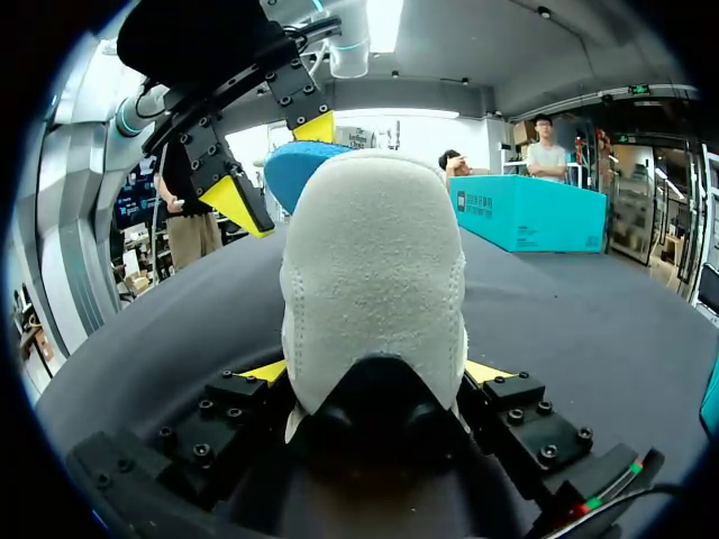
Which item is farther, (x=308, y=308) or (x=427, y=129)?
(x=427, y=129)

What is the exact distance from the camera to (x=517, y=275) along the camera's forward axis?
0.278 metres

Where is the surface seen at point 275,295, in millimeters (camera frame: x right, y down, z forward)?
(-116, 22, 253)

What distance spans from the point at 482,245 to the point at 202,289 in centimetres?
49.0

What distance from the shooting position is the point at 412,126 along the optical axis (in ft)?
13.124

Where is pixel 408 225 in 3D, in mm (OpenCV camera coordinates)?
(10, -16, 73)

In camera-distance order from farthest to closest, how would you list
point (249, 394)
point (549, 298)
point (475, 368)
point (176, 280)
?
point (176, 280)
point (549, 298)
point (475, 368)
point (249, 394)

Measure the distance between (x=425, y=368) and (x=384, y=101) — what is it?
5.163 meters

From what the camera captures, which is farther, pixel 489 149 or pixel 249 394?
pixel 489 149

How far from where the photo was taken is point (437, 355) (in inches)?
2.86

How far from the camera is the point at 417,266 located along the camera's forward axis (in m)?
0.073

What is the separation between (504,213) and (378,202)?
397mm

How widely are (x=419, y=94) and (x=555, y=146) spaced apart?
3.385 m

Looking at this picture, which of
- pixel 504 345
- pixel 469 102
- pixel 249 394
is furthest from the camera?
pixel 469 102

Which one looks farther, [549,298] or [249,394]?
[549,298]

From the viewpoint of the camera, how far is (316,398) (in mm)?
73

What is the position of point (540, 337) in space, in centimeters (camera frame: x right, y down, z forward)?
(13.5, 5.0, 15.6)

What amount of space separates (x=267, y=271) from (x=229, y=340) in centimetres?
18.0

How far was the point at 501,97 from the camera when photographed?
337.5 cm

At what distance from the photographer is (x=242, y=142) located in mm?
3846

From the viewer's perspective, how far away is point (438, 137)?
159.17 inches

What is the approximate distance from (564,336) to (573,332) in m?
0.015

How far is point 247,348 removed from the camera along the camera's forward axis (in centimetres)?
16.2
